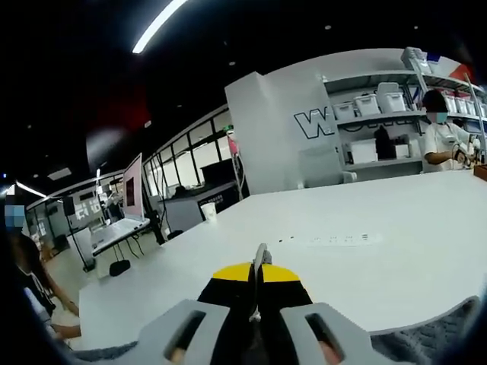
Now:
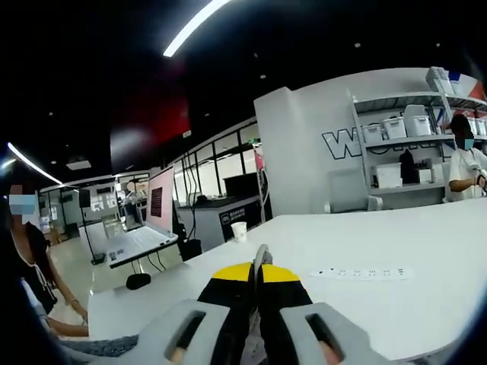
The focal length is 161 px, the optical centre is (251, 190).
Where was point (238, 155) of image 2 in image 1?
[213, 143]
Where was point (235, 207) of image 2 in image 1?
[213, 193]
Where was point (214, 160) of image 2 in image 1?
[190, 150]
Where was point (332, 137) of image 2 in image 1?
[304, 117]
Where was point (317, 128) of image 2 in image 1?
[289, 109]
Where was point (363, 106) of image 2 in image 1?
[334, 86]
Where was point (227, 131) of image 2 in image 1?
[201, 120]
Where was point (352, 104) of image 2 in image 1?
[322, 84]
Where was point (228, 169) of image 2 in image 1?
[205, 158]
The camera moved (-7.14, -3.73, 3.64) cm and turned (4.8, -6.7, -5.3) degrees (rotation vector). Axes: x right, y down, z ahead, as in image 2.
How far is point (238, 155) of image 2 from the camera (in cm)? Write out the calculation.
Match in image 1: (213, 143)
Lens distortion: small
Corrected for the turn = (213, 143) rotated by (-4.8, 6.7, 5.3) degrees = (237, 156)
Parallax in x = 237 - 238 = -1 px, too small to triangulate
Depth ~ 401.3 cm
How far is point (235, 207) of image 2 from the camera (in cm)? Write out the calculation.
Match in image 1: (213, 193)
Lens distortion: small
Corrected for the turn = (213, 193) rotated by (-4.8, 6.7, 5.3) degrees = (232, 204)
Parallax in x = 232 - 235 = -3 px, too small to triangulate
Depth ~ 243.5 cm
